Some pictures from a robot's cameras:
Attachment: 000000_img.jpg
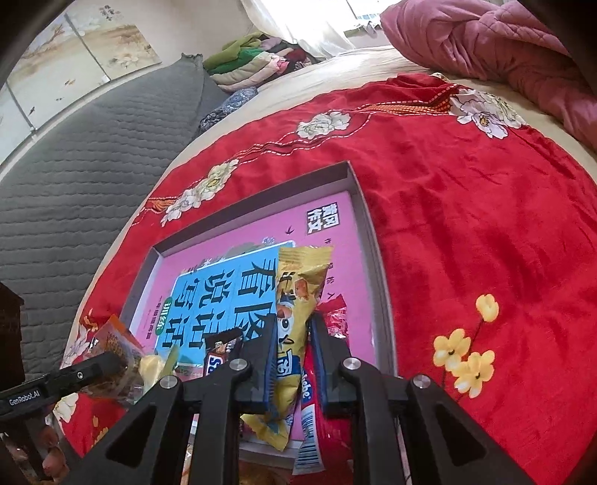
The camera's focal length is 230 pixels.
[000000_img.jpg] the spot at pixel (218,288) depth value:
8 inches.
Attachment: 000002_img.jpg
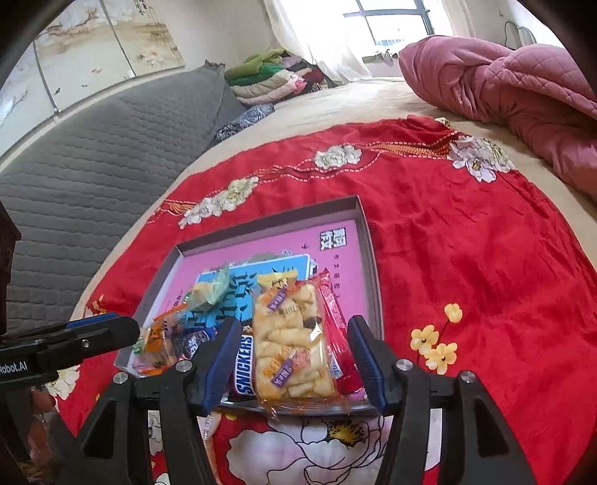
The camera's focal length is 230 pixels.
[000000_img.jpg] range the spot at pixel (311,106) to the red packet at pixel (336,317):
18 inches.
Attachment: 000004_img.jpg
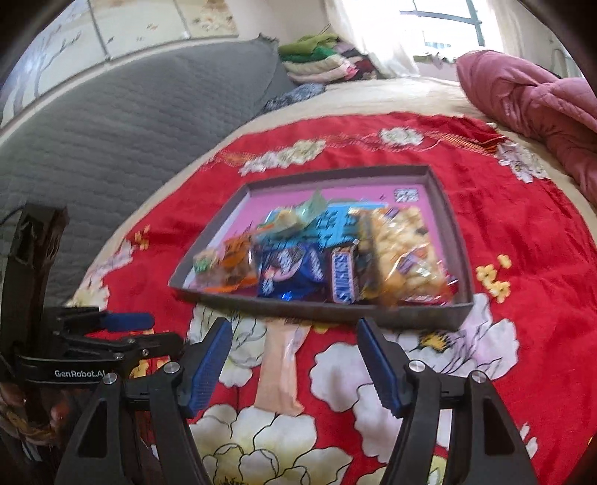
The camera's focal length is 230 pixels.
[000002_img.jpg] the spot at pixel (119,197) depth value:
25 inches.
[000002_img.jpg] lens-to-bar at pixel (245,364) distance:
7 inches.
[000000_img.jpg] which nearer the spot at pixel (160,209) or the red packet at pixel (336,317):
The red packet at pixel (336,317).
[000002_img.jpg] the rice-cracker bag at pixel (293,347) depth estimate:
5 inches.
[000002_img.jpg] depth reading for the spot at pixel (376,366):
3 inches.
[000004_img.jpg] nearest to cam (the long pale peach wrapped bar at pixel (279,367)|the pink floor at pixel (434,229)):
The long pale peach wrapped bar.
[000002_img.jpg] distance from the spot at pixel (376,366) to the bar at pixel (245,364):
5 inches.
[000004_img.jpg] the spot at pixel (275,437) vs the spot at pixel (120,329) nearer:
The spot at pixel (275,437).
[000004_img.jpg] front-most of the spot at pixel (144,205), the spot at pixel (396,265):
The spot at pixel (396,265).
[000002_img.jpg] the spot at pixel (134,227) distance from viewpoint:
25 inches.
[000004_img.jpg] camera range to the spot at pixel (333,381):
6 inches.
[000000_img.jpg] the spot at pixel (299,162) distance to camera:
11 inches.
